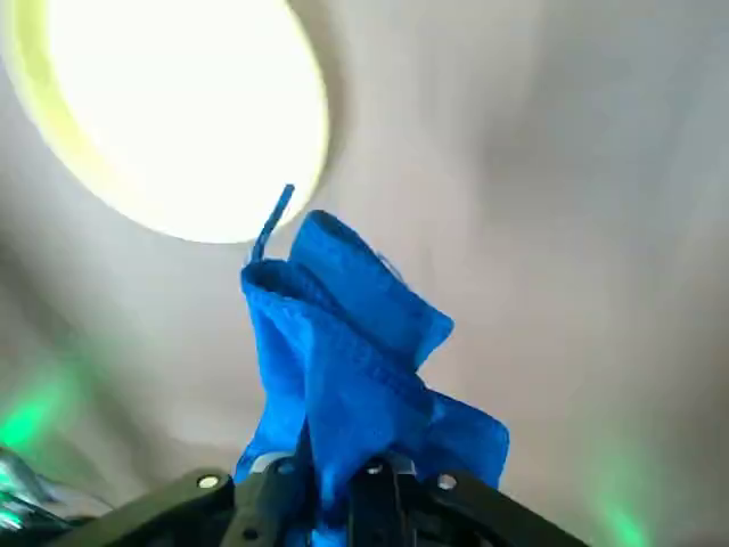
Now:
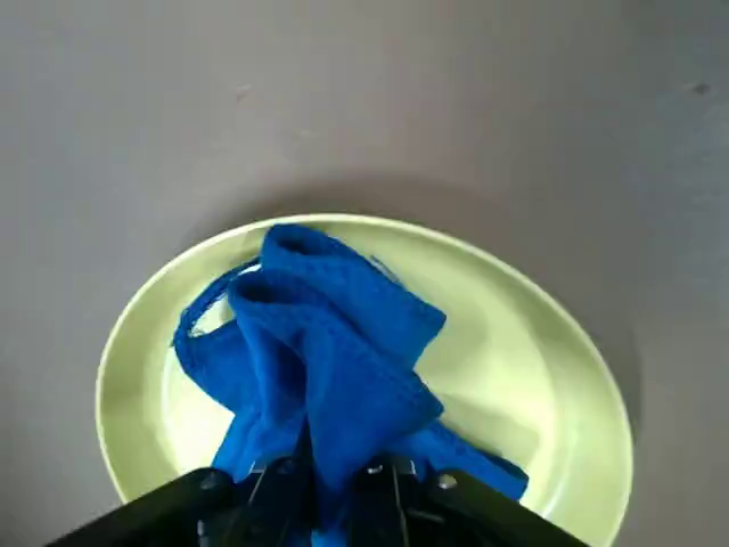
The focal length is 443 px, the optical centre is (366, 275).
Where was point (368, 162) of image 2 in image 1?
out of view
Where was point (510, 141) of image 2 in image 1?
out of view
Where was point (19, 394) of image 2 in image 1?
out of view
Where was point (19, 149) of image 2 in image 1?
out of view
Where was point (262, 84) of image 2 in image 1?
out of view
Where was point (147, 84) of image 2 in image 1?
out of view
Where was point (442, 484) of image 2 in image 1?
on the gripper
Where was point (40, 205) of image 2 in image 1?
out of view
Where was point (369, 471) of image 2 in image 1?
on the gripper
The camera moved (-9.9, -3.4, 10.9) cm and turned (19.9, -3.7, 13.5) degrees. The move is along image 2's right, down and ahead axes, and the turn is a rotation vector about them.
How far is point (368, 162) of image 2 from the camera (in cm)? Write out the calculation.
In image 1: out of view, so can't triangulate
Depth by eye ≈ 13.4 cm
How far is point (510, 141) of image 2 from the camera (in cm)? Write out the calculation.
In image 1: out of view, so can't triangulate
Depth by eye ≈ 12.6 cm
